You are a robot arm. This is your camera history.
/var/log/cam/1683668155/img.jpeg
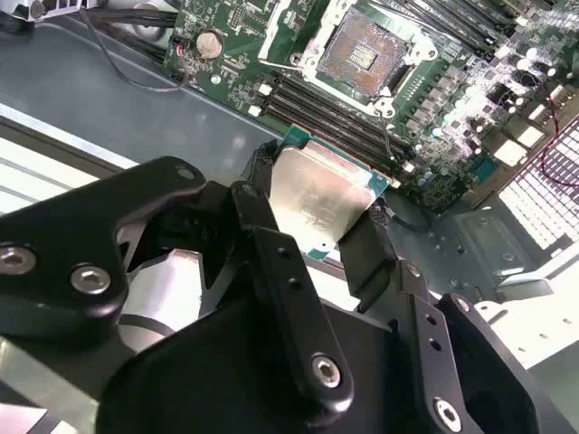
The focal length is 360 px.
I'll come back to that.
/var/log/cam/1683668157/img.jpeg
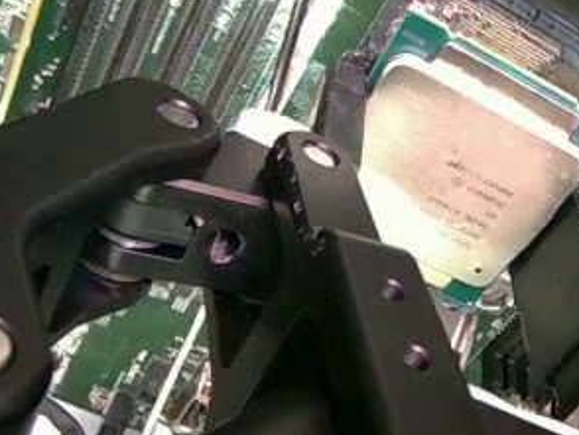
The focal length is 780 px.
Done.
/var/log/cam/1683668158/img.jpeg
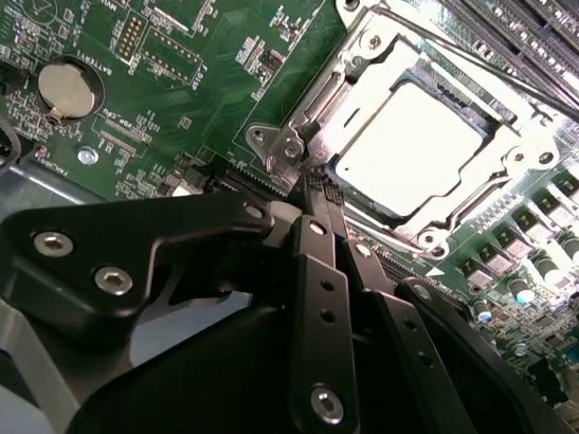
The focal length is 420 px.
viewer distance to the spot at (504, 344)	0.219 m
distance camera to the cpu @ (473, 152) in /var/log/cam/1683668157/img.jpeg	0.143 m
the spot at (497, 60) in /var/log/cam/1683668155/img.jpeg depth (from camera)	0.270 m
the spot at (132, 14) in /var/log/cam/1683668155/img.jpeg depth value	0.282 m
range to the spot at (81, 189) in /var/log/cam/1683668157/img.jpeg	0.090 m
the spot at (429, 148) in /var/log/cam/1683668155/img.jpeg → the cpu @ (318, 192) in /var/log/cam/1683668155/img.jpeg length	0.226 m
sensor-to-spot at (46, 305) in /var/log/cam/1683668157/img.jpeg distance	0.099 m
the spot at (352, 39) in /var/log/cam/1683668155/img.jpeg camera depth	0.279 m
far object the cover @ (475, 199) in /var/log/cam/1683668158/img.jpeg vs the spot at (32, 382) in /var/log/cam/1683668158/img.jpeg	The cover @ (475, 199) in /var/log/cam/1683668158/img.jpeg
